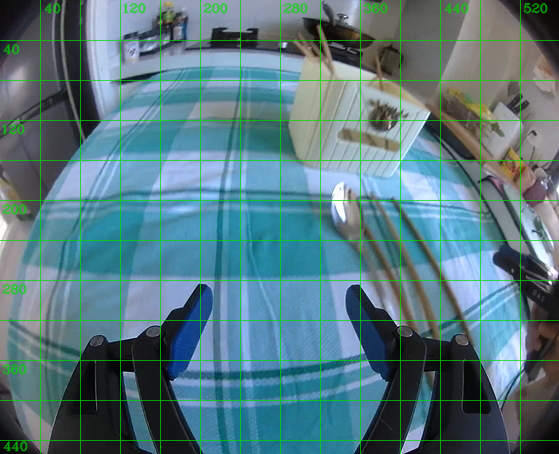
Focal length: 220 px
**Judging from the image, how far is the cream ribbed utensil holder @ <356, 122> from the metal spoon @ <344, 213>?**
Best guess: 10.7 centimetres.

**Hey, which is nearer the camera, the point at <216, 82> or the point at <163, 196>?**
I'd say the point at <163, 196>.

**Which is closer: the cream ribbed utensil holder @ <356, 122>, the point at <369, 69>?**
Closer: the cream ribbed utensil holder @ <356, 122>

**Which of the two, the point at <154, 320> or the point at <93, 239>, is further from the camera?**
That would be the point at <93, 239>.

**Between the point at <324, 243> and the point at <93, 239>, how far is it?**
Straight line: 23.8 centimetres.

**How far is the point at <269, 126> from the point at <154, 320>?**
Around 30.6 centimetres.

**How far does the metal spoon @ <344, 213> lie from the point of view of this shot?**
The camera is 21.2 centimetres from the metal spoon @ <344, 213>.

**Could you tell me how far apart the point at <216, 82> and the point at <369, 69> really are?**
68.1 centimetres or so.

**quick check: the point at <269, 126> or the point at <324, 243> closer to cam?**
Looks like the point at <324, 243>.

